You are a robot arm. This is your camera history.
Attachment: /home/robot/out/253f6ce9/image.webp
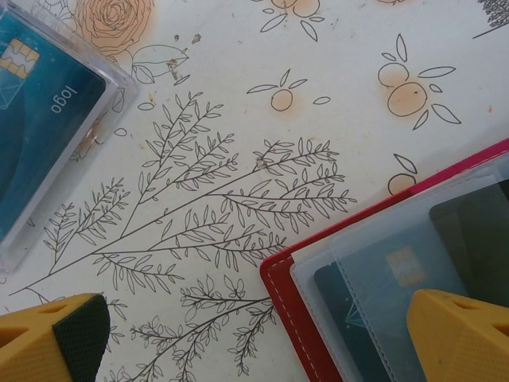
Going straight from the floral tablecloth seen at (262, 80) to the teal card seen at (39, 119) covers 3 inches.
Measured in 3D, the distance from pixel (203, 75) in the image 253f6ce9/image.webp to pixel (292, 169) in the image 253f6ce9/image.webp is 2 inches.
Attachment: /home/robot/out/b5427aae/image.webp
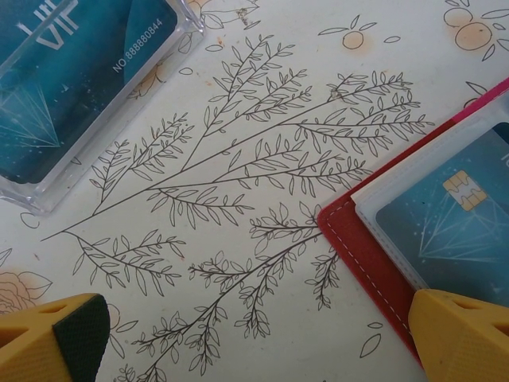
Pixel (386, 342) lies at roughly 4 inches from the camera.
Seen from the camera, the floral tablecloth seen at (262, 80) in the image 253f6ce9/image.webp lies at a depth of 5 inches.
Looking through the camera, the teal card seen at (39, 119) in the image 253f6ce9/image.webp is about 5 inches away.
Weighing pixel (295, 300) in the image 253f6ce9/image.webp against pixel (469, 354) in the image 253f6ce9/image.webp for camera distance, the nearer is pixel (469, 354) in the image 253f6ce9/image.webp.
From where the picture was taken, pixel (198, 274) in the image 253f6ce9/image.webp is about 5 inches away.
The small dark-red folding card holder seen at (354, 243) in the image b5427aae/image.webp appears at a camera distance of 4 inches.
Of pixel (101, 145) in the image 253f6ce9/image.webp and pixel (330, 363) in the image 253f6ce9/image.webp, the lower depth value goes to pixel (330, 363) in the image 253f6ce9/image.webp.
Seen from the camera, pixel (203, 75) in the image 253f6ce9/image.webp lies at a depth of 5 inches.
